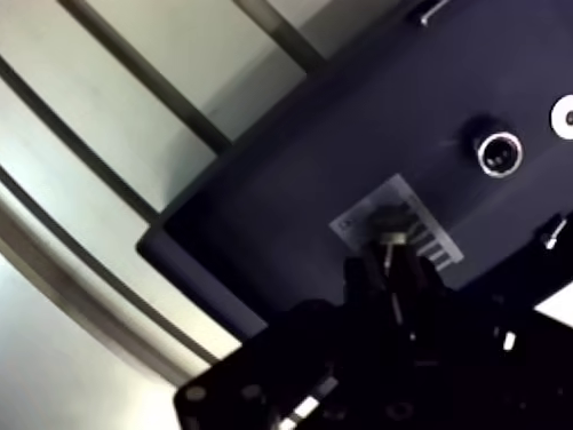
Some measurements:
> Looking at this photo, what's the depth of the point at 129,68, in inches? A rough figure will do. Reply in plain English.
Maybe 7 in.
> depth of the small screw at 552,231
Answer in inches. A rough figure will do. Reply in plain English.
I'd estimate 6 in.
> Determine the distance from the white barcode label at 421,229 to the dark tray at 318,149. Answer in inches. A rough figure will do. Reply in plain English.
I'd say 2 in.
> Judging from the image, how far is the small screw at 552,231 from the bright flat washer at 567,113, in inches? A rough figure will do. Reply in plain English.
Looks like 2 in.
